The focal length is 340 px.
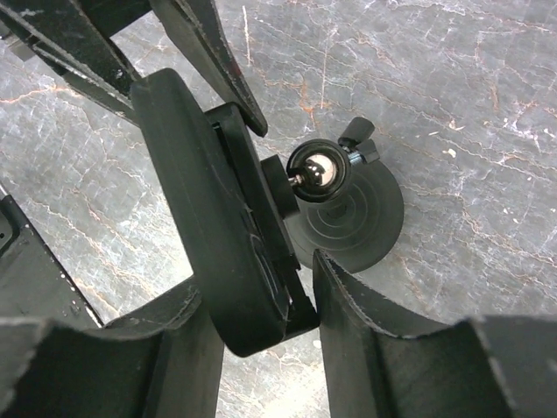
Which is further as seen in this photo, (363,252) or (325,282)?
(363,252)

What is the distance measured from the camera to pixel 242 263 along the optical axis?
0.240 feet

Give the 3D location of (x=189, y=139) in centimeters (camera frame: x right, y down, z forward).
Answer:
(-2.1, -1.6, 8.0)

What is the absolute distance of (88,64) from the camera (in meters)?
0.11

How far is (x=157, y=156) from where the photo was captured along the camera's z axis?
0.260 feet

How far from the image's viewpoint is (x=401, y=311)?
0.08 m

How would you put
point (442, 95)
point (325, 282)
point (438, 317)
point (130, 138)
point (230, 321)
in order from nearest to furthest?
point (230, 321) → point (325, 282) → point (438, 317) → point (442, 95) → point (130, 138)

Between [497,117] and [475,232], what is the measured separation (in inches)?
3.97

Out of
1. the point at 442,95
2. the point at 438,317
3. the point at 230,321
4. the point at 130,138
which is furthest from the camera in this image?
the point at 130,138

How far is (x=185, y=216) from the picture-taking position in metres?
0.07

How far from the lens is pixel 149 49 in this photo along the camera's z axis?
37.5cm

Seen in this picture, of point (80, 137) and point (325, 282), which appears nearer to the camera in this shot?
point (325, 282)

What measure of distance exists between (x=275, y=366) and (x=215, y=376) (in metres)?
0.22

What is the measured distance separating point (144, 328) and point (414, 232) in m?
0.27

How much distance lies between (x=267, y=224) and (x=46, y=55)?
0.10 m

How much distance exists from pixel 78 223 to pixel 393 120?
1.111 feet

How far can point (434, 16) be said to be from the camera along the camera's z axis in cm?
31.3

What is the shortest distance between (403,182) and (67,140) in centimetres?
36.1

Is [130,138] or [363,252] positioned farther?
[130,138]

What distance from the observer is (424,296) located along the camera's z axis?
286 millimetres

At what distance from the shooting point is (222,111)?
13.0 centimetres

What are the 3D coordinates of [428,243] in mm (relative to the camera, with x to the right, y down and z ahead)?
(128, 29, 290)

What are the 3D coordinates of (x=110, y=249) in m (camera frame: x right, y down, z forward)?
(-0.174, 0.042, 0.353)
